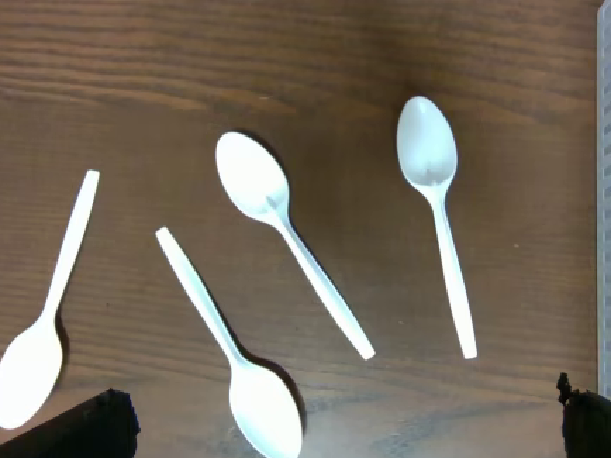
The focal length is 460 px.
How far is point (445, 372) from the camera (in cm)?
29.1
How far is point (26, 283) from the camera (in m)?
0.303
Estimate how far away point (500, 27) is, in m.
0.313
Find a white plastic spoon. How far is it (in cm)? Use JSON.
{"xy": [427, 147], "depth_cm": 29.4}
